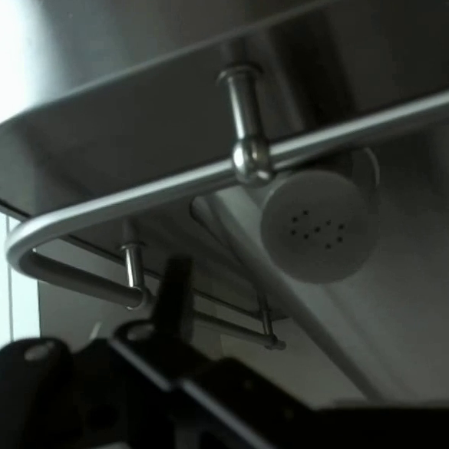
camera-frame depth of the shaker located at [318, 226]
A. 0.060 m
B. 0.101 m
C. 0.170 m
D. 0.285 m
C. 0.170 m
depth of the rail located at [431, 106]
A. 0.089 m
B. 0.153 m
B. 0.153 m
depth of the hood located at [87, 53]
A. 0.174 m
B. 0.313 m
A. 0.174 m
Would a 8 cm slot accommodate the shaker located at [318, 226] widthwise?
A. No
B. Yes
B. Yes
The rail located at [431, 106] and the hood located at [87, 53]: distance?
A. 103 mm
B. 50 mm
A. 103 mm
